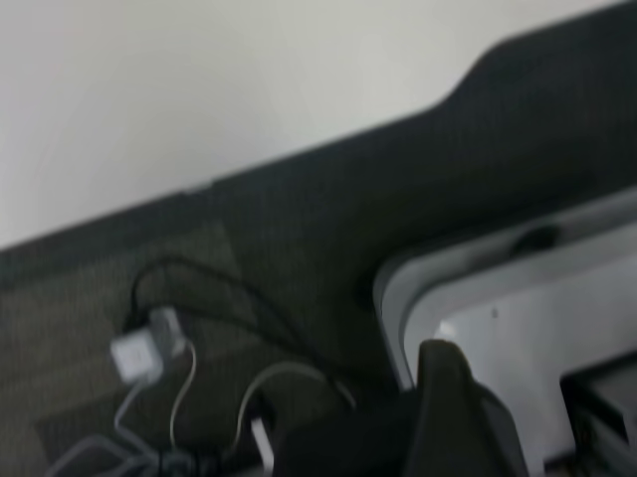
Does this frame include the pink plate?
No.
